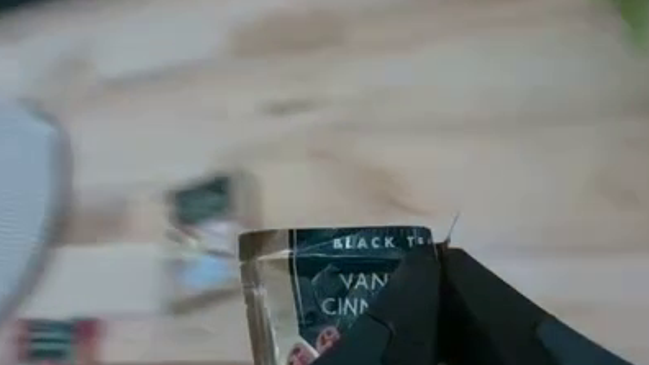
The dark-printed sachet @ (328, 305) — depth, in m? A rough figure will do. 0.11 metres
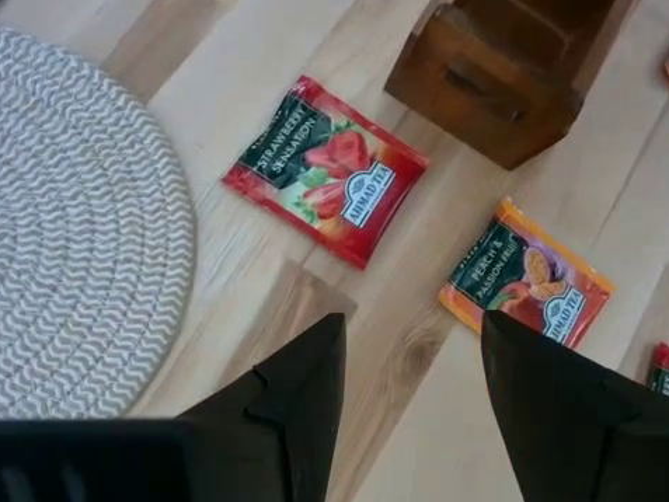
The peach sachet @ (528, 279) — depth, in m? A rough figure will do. 0.22 metres
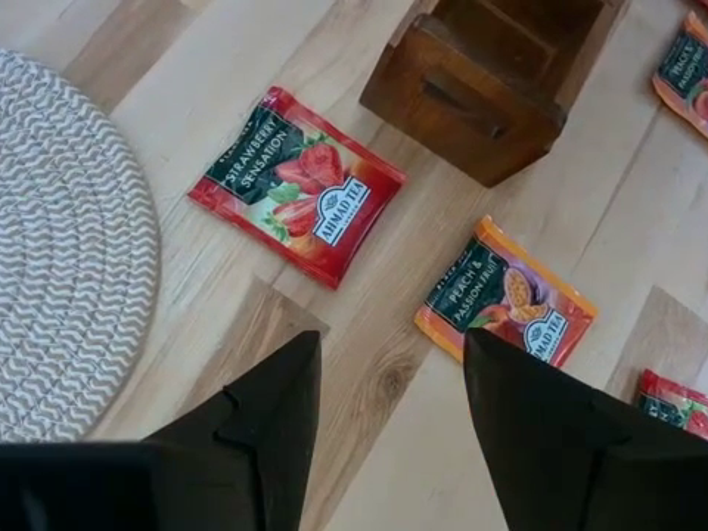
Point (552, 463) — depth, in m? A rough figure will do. 0.07 metres
